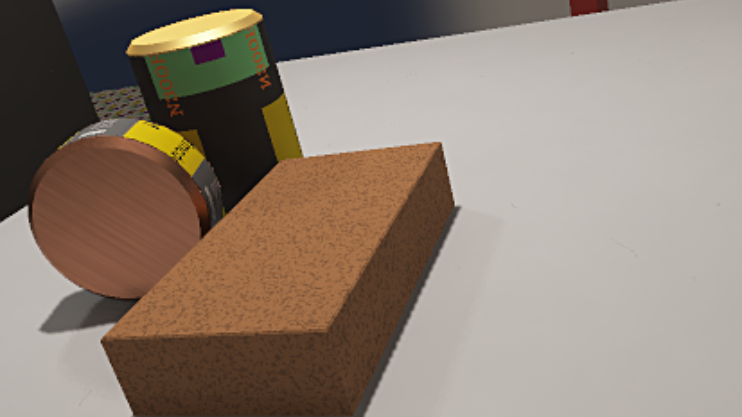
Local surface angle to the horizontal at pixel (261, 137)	90°
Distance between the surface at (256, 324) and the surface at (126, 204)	5 inches
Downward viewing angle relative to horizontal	23°
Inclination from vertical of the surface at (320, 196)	90°
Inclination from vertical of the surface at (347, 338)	0°
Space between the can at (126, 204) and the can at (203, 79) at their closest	1 inch
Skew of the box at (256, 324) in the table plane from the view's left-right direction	72°
